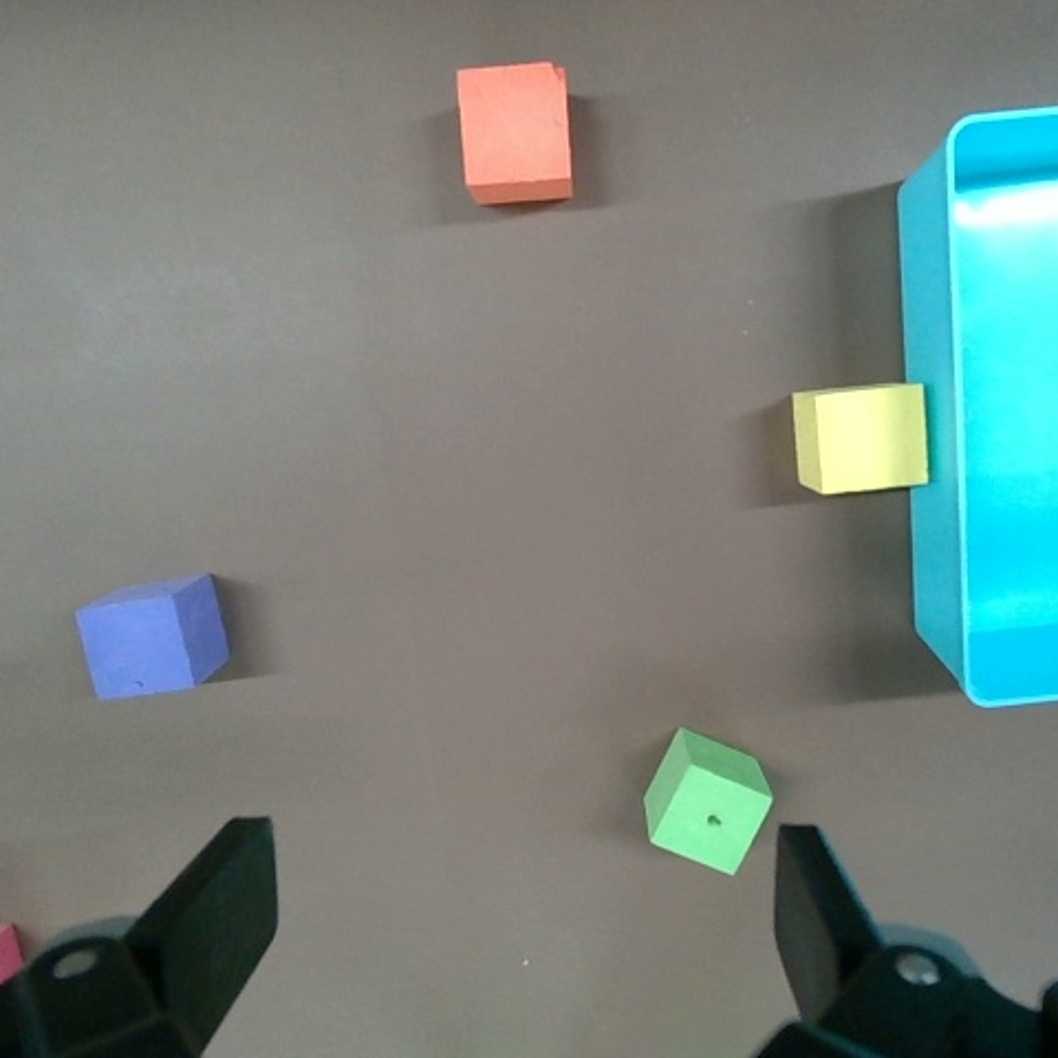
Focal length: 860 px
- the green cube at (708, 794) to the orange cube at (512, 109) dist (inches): 16.7
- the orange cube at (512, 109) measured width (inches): 2.3
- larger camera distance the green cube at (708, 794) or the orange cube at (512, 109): green cube
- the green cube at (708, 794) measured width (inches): 3.1
